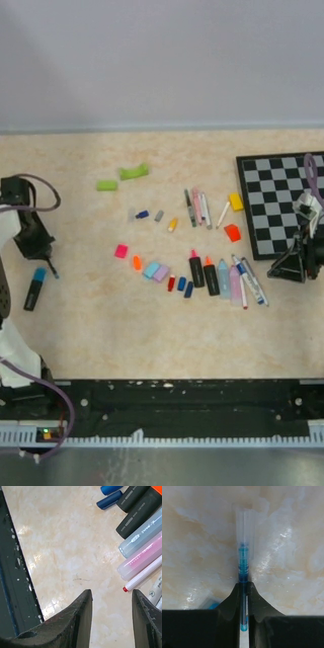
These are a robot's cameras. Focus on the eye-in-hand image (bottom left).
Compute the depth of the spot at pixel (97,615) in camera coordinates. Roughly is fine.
Approx. 30 cm.
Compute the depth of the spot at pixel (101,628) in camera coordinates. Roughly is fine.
Approx. 29 cm.
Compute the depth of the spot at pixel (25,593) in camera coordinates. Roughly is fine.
Approx. 40 cm.
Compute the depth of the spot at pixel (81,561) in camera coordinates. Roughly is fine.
Approx. 33 cm.
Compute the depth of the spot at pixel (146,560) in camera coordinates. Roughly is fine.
Approx. 25 cm.
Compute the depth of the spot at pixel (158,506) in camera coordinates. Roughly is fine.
Approx. 26 cm.
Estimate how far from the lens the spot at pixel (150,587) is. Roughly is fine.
Approx. 25 cm.
